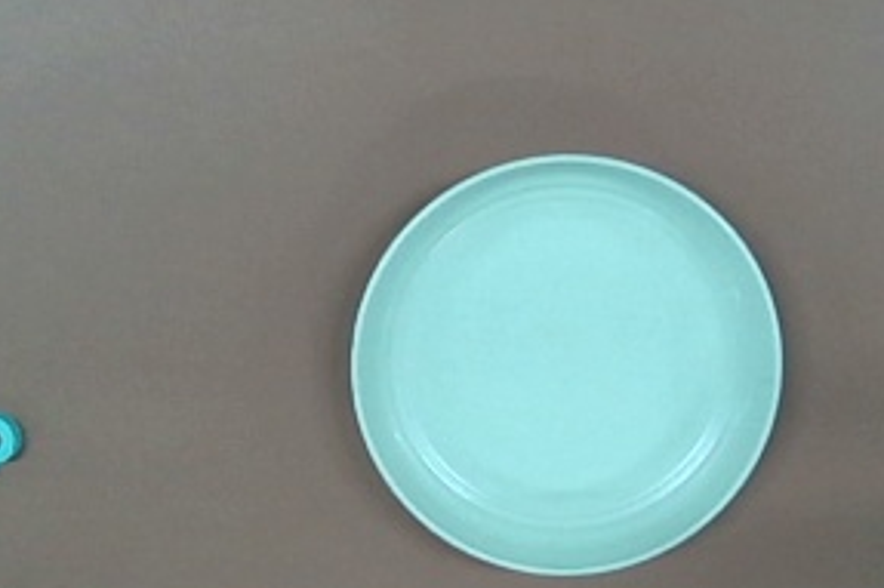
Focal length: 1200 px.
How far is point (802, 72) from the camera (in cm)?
55.1
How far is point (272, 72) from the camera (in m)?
0.548
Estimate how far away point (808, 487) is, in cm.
58.7
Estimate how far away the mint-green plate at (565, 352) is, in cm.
55.8
